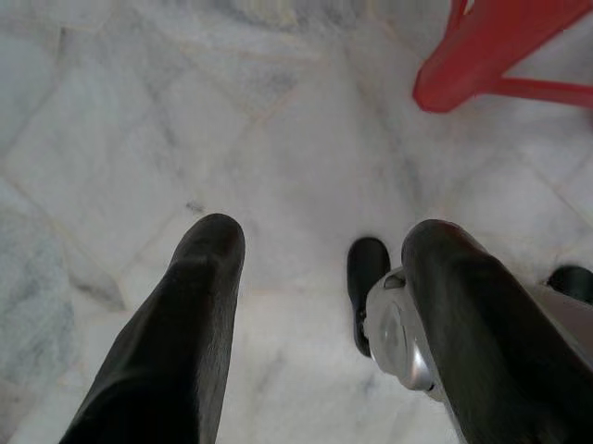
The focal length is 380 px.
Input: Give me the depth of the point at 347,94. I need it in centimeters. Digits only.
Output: 62.6
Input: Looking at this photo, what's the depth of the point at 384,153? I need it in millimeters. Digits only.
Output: 626
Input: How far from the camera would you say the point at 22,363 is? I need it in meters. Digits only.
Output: 0.713
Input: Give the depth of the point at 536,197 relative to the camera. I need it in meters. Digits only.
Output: 0.609
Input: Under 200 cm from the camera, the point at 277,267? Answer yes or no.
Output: Yes.
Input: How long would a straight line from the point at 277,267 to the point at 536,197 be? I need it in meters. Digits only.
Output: 0.442
